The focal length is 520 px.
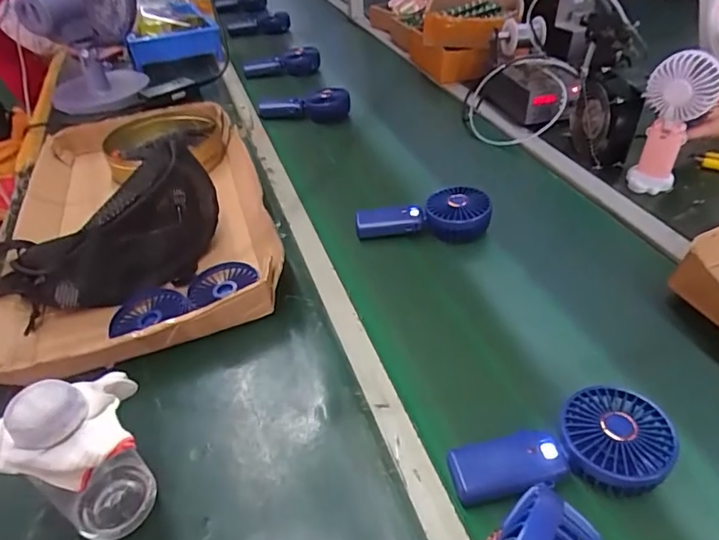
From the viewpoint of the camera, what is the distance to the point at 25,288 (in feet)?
1.875

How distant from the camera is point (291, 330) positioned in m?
0.578

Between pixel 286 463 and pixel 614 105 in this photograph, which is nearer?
pixel 286 463

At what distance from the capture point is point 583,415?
1.471ft

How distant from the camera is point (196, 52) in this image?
1138 mm

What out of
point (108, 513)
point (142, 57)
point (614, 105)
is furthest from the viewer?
point (142, 57)

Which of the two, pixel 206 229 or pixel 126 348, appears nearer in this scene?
pixel 126 348

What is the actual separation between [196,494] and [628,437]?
1.183ft

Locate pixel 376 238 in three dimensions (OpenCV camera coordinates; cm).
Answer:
(2.3, -4.3, 70.4)

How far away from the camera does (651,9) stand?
3.725ft

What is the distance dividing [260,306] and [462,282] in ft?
0.808

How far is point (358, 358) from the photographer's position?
53.9 cm

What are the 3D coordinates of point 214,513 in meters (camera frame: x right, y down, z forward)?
(-0.119, 0.200, 0.425)

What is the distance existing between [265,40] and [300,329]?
996 millimetres

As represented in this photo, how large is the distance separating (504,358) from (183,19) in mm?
1026

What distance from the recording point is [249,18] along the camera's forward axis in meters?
1.319

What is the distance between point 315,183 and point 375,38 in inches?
22.58

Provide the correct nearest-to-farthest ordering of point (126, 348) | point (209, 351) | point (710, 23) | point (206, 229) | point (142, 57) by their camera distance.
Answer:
point (126, 348), point (209, 351), point (206, 229), point (710, 23), point (142, 57)

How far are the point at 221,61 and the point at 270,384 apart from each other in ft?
2.796

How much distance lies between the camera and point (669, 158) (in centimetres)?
74.9

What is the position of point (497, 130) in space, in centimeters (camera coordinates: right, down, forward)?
(23.9, -24.3, 89.5)

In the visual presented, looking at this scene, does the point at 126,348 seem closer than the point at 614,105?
Yes

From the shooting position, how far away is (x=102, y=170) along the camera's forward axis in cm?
111.6
